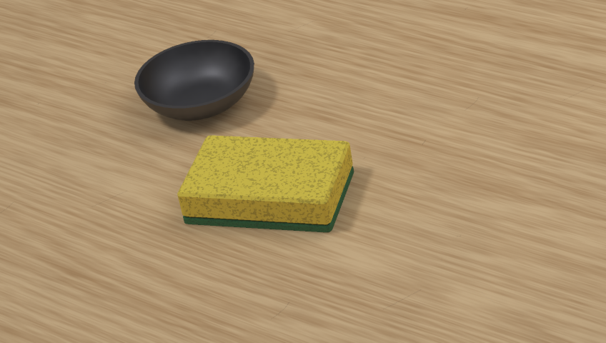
The camera sees the spot at pixel (91, 222) at a depth of 41 inches.
The estimated depth of the spot at pixel (212, 213) from the camera is 40 inches.
Measured from the camera, the sponge seen at (267, 183) is 40 inches away.
Along the camera's viewing axis, the bowl seen at (195, 79) is 46 inches out.
